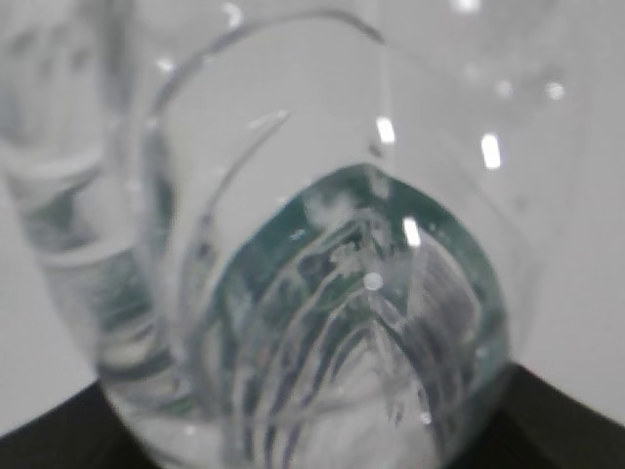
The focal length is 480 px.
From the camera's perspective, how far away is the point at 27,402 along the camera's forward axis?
296 mm

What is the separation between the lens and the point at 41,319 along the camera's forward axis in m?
0.300

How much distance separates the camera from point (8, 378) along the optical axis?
11.72 inches
